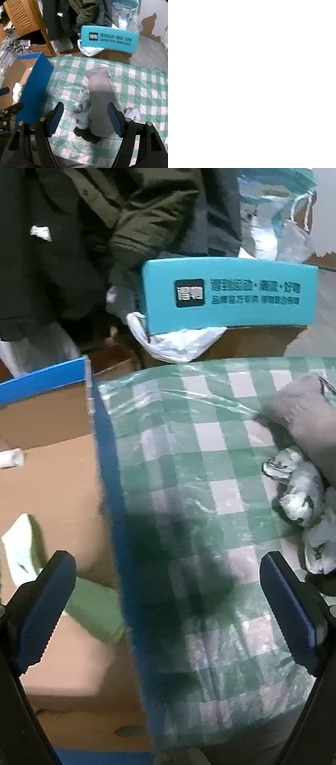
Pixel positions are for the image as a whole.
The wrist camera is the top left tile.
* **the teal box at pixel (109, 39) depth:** 37.6cm.
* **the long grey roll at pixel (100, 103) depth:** 20.1cm.
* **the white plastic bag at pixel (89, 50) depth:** 44.5cm.
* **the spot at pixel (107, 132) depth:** 17.7cm.
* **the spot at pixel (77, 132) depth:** 19.5cm.
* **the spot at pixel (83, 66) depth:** 31.9cm.
